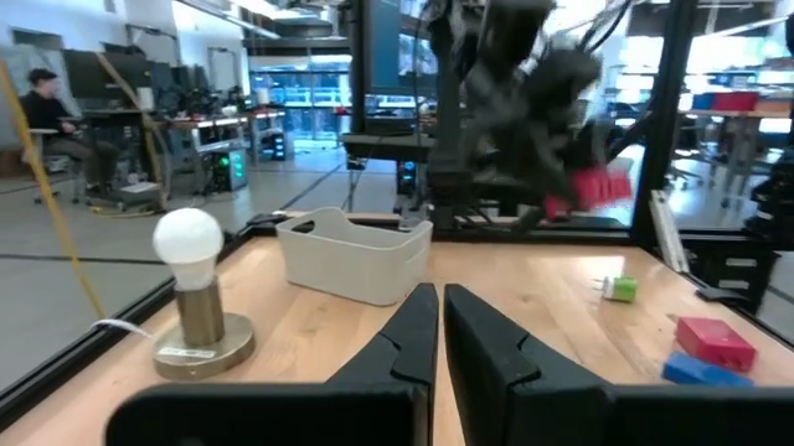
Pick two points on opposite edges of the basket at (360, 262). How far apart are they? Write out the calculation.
Real span ≈ 20.2 cm
Edge pixels: (282, 245), (424, 267)
Span in the image = √((424 - 282)² + (267 - 245)²) = 144 px
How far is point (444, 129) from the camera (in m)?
0.710
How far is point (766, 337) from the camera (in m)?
0.456
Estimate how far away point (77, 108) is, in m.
3.397
